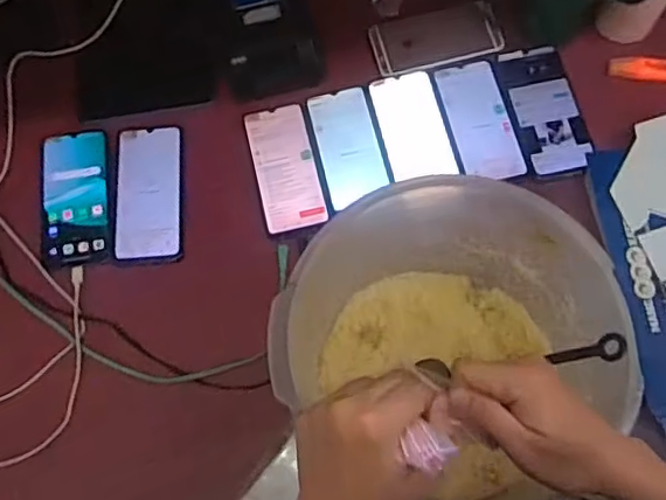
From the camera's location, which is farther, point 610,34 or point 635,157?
point 610,34

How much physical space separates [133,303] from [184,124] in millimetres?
221

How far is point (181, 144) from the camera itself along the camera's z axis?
801 millimetres

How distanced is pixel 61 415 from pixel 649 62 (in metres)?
0.771

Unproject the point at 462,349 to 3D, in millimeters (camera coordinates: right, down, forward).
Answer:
(121, 94, 639)

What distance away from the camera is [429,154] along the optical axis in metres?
0.788

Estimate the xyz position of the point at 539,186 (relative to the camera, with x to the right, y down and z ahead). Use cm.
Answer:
(23.3, -7.2, 76.7)

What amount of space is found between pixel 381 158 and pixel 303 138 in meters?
0.095

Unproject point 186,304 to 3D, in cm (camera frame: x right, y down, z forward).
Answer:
(-16.0, 5.9, 74.4)

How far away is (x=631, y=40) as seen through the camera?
83.9cm

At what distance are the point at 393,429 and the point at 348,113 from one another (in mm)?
509

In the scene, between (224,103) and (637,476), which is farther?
(224,103)

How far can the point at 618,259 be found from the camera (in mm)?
722

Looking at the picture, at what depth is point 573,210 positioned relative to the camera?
0.753m

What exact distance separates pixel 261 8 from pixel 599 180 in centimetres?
43.1

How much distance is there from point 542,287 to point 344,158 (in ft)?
0.971

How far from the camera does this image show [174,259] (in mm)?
760

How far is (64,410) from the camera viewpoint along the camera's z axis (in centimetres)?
70.4

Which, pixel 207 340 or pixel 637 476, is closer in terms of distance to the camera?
pixel 637 476

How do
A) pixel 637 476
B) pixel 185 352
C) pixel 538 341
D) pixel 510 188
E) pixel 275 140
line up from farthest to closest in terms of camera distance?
1. pixel 275 140
2. pixel 185 352
3. pixel 538 341
4. pixel 510 188
5. pixel 637 476

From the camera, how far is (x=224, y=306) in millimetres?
739

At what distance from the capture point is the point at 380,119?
0.804 m

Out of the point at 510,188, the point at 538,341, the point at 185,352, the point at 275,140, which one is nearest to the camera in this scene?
the point at 510,188
